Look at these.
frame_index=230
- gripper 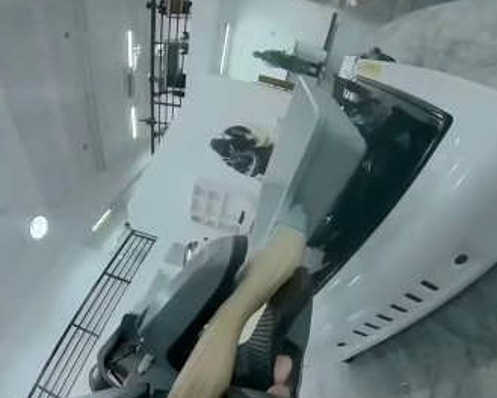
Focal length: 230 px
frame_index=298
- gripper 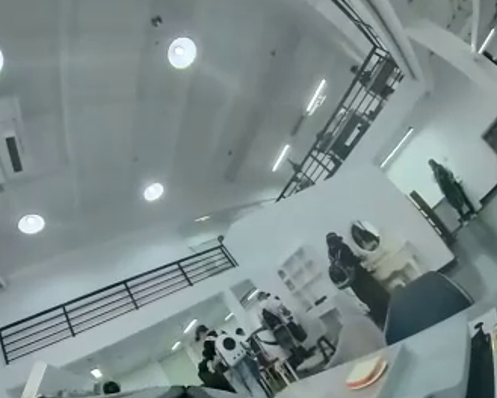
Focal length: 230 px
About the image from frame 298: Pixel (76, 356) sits 2.45 m from the camera.
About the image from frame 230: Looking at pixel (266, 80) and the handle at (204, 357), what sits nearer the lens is the handle at (204, 357).
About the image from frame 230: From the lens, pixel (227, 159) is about 3.92 m away.
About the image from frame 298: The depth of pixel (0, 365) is 1.58 m.
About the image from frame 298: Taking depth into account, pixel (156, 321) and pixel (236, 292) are 2.05 m apart.
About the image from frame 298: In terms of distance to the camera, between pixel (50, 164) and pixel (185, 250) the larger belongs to pixel (185, 250).
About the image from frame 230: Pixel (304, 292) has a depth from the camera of 0.11 m.
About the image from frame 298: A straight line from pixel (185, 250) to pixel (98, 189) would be 2.52 m long.
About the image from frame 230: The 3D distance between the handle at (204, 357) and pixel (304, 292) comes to 0.06 m.
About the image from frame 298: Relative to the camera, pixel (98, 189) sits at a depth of 3.99 m.
